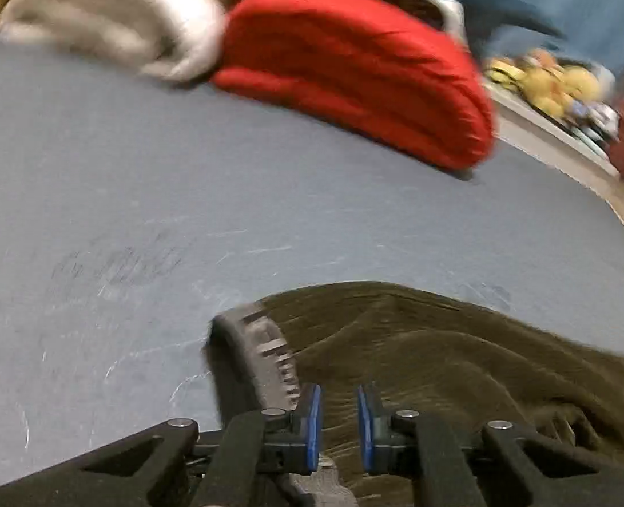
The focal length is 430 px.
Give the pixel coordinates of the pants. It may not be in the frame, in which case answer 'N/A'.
column 468, row 366
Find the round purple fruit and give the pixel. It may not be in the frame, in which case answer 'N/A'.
N/A
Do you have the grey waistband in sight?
Yep.
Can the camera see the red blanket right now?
Yep.
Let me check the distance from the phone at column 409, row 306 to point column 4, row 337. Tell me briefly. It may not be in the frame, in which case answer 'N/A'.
N/A
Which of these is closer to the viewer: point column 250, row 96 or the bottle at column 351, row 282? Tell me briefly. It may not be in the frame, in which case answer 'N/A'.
N/A
